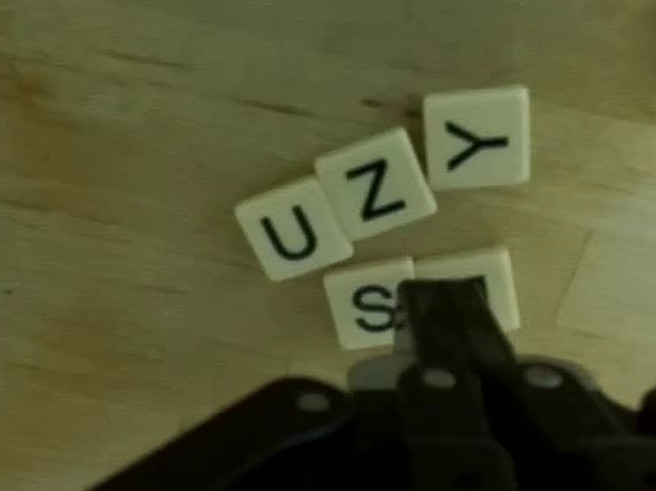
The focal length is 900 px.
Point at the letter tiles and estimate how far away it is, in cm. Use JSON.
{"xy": [375, 185], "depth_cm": 17.3}
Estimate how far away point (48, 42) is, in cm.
17.1
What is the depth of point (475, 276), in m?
0.181
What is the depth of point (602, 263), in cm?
18.1
